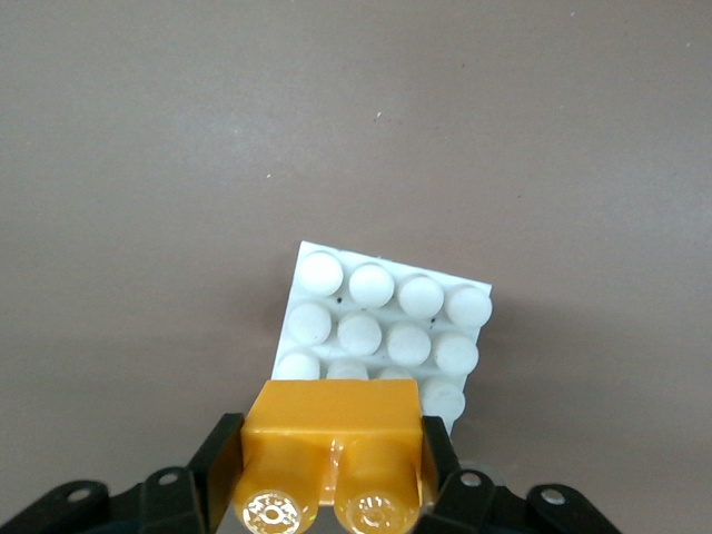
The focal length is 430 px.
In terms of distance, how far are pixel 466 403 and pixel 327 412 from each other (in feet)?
0.580

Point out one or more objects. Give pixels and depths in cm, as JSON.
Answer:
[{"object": "yellow block", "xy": [330, 446], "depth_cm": 14.0}]

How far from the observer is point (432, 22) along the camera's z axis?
0.856 feet

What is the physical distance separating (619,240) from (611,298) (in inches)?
1.57

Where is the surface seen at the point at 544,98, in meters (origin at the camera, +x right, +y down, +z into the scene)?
(0.117, -0.110, 0.272)

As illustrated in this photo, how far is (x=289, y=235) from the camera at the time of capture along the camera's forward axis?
0.274 metres

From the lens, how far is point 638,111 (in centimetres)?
27.7

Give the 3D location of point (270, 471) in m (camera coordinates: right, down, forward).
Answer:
(-0.027, 0.060, 0.130)

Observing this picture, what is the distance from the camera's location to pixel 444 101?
0.268 m

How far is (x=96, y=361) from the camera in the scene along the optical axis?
10.86 inches

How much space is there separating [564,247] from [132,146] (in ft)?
0.925

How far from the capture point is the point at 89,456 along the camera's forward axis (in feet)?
0.934

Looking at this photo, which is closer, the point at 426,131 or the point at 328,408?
the point at 328,408

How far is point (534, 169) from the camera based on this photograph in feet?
0.911

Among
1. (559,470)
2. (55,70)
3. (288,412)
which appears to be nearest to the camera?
(288,412)

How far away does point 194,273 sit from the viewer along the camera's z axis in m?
0.273

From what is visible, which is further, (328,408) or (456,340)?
(456,340)

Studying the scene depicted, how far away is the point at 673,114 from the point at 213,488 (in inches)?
13.22
